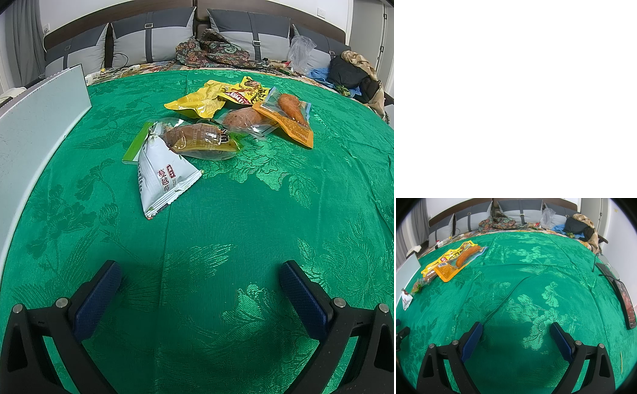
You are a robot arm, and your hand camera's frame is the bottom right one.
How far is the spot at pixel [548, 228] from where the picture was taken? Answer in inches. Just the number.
33.2

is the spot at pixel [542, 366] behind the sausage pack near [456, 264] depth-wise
No

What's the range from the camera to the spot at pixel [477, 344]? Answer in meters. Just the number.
0.102

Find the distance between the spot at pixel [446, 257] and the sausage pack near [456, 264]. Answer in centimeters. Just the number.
9.7

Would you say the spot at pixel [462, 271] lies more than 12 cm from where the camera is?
Yes

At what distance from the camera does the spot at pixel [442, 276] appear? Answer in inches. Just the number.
7.0

